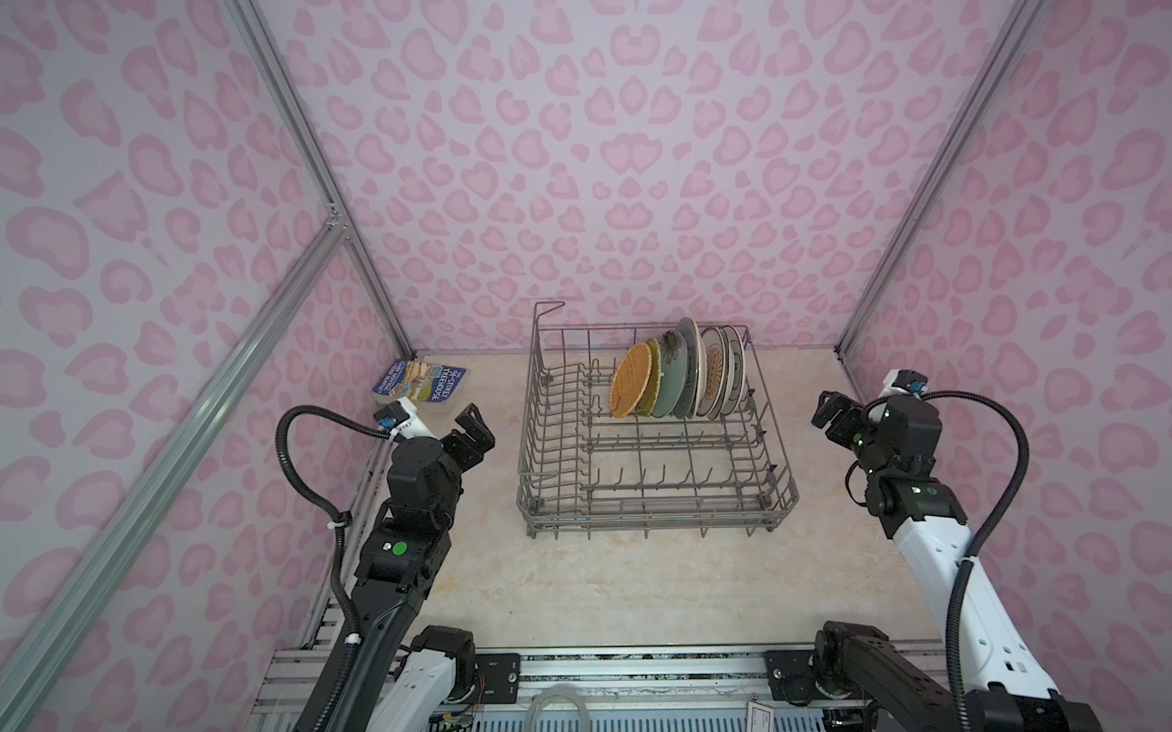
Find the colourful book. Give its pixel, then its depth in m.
(419, 382), 1.131 m
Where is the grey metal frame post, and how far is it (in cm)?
(343, 217), 93.0 cm
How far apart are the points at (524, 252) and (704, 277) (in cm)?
42.9
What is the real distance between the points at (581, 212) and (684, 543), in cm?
71.8
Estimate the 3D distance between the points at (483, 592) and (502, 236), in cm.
73.3
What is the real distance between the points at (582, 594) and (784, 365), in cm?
77.1
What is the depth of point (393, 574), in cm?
49.5
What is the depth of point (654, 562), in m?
0.879
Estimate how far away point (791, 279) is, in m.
1.106
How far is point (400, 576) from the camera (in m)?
0.492
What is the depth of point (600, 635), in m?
0.804
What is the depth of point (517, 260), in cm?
105.7
